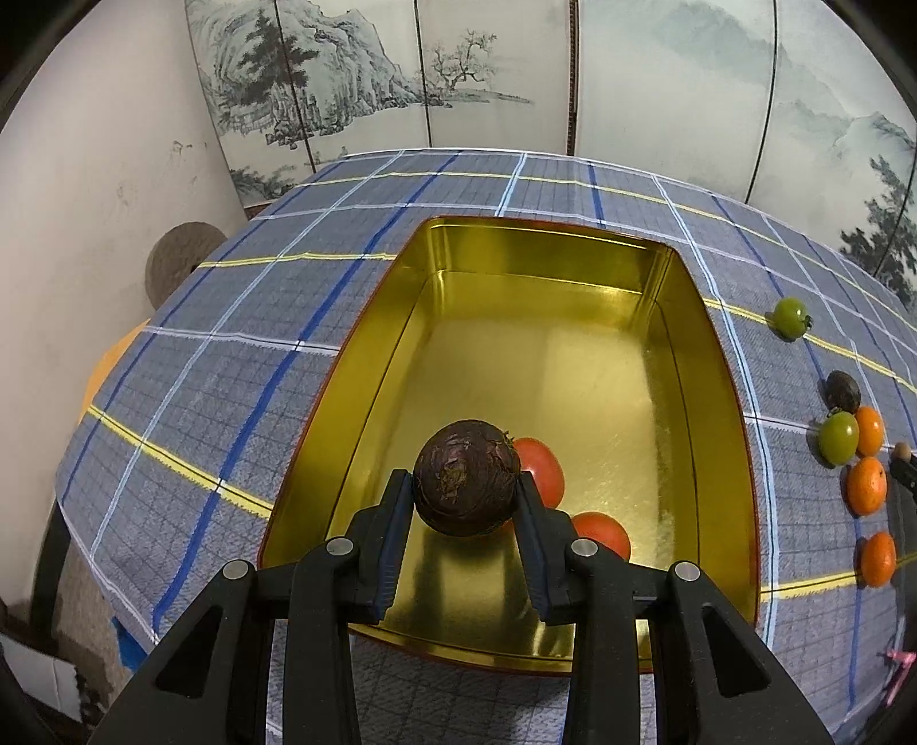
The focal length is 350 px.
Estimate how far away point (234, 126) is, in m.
0.937
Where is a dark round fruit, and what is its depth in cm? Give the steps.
Position in the image: (466, 469)
Edge pixels: (466, 420), (466, 536)
Size in pixels = 536 - 420 = 116 px
True size: about 3.9 cm
Distance from the camera = focal length * true size / size in pixels = 350 * 3.9 / 116 = 11.8 cm
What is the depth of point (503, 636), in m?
0.117
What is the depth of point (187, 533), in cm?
14.6
